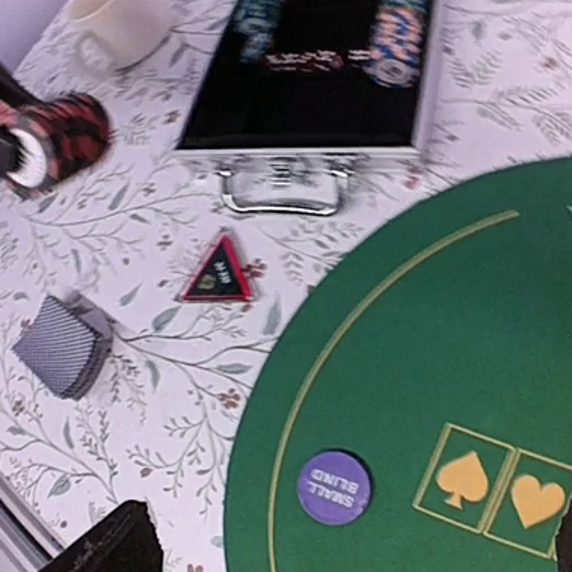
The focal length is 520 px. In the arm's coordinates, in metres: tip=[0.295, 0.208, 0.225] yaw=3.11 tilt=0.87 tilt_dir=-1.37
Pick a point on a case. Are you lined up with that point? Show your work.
Case: at (248, 112)
Spot straight below the gripper: (452, 488)
Offset right in the image ≈ -0.140 m
Offset up in the image ≈ 0.290 m
Image right, in the arm's axes = (cos(yaw), sin(yaw)) = (cos(3.11), sin(3.11)) = (-1.000, 0.032)
Image up, in the arm's axes = (-sin(yaw), cos(yaw)) = (-0.032, -1.000)
Move = offset right × image right + offset up × image up = -0.140 × (-1.000, 0.032) + 0.290 × (-0.032, -1.000) = (0.131, -0.294) m
Goal = tip + move = (0.295, 0.208) + (0.131, -0.294) = (0.426, -0.086) m
Length of the move = √(0.131² + (-0.294)²) = 0.322 m
Lined up (within 0.02 m)? 0.322 ≥ 0.02, so no
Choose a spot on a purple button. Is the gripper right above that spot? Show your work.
Purple button: at (335, 480)
Spot straight below the gripper: (452, 488)
Offset right in the image ≈ -0.071 m
Offset up in the image ≈ 0.007 m
Image right, in the arm's axes = (cos(yaw), sin(yaw)) = (cos(3.11), sin(3.11)) = (-1.000, 0.032)
Image up, in the arm's axes = (-sin(yaw), cos(yaw)) = (-0.032, -1.000)
Move = offset right × image right + offset up × image up = -0.071 × (-1.000, 0.032) + 0.007 × (-0.032, -1.000) = (0.071, -0.009) m
Goal = tip + move = (0.295, 0.208) + (0.071, -0.009) = (0.366, 0.199) m
Length of the move = √(0.071² + (-0.009)²) = 0.072 m
Lined up (within 0.02 m)? 0.072 ≥ 0.02, so no
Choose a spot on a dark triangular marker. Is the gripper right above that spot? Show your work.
Dark triangular marker: at (221, 281)
Spot straight below the gripper: (452, 488)
Offset right in the image ≈ -0.158 m
Offset up in the image ≈ 0.147 m
Image right, in the arm's axes = (cos(yaw), sin(yaw)) = (cos(3.11), sin(3.11)) = (-1.000, 0.032)
Image up, in the arm's axes = (-sin(yaw), cos(yaw)) = (-0.032, -1.000)
Move = offset right × image right + offset up × image up = -0.158 × (-1.000, 0.032) + 0.147 × (-0.032, -1.000) = (0.153, -0.152) m
Goal = tip + move = (0.295, 0.208) + (0.153, -0.152) = (0.448, 0.056) m
Length of the move = √(0.153² + (-0.152)²) = 0.216 m
Lined up (within 0.02 m)? 0.216 ≥ 0.02, so no
